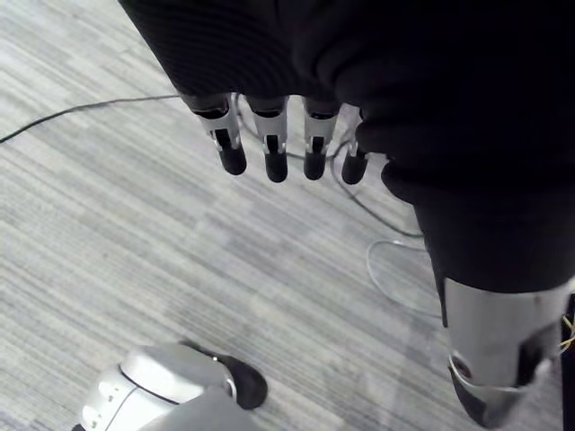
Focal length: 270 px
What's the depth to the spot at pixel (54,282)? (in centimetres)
Depth: 48.4 centimetres.
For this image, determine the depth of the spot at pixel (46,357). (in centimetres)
It's 43.5 centimetres away.
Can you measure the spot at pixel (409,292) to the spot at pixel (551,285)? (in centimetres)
Roughly 66.1 centimetres.
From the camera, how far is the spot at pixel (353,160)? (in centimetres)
Estimated at 19.7 centimetres.
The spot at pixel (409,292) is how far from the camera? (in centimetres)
68.8 centimetres from the camera.
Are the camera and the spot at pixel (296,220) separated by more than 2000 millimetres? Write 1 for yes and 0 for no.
0
